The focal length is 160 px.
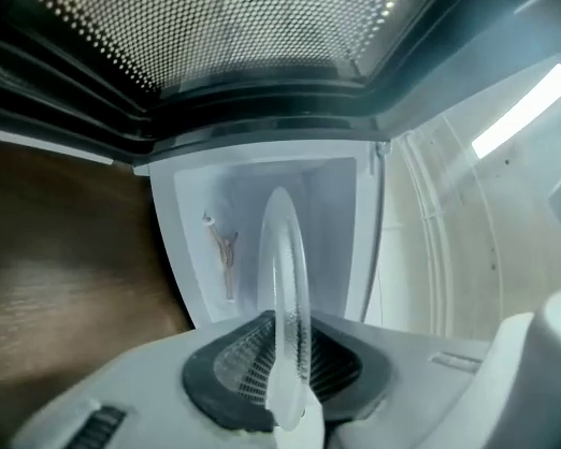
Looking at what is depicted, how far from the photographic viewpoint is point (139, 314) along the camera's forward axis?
0.119 metres

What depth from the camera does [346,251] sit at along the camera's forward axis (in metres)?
0.159

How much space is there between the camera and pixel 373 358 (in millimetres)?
49

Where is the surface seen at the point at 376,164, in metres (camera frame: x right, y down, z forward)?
(0.090, -0.057, 0.138)

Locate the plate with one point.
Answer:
(284, 304)

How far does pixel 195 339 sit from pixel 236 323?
2.7cm

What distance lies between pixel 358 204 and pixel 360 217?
13 mm

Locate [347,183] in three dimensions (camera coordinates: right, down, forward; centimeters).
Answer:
(6.4, -4.0, 14.9)

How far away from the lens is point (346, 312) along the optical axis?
16.3 centimetres

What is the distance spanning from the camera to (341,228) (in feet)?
0.536

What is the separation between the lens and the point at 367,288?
0.525 ft

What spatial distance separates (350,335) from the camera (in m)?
0.068

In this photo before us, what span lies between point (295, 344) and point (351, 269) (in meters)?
0.097

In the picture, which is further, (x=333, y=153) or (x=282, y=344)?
(x=333, y=153)

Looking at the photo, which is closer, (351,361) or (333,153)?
(351,361)

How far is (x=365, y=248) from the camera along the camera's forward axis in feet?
0.501

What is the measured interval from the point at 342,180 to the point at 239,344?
158 millimetres

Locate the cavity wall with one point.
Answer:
(252,229)
